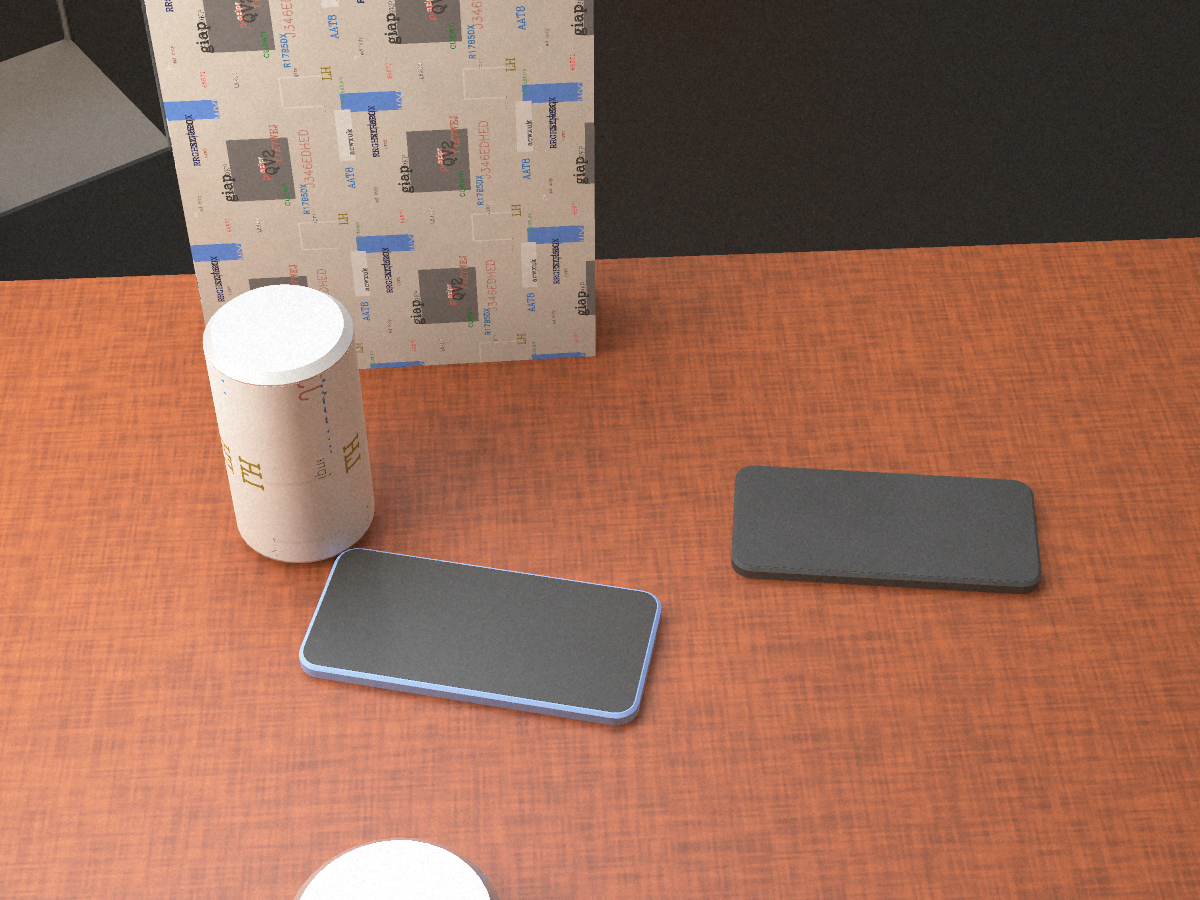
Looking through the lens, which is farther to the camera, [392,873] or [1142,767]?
[1142,767]

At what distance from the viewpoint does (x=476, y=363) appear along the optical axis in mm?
1041

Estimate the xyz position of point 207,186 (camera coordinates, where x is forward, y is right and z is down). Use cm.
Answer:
(94.7, -18.6, -12.5)

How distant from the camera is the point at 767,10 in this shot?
2558mm

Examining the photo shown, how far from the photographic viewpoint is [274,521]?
918 millimetres

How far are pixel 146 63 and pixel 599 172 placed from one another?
0.604 m

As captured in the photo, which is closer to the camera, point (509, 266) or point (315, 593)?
point (315, 593)

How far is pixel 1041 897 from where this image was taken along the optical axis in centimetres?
81.2

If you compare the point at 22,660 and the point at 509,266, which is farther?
the point at 509,266

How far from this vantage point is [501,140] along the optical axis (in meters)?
0.942

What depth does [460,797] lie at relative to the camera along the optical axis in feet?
2.781

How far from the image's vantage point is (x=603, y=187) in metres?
2.296

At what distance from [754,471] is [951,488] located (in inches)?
3.74

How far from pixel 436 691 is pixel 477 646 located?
29 millimetres

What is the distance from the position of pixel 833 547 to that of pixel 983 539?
0.233ft

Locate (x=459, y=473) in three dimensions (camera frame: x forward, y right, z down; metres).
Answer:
(0.984, -0.069, 0.012)

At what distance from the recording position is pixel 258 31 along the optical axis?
89.0 centimetres
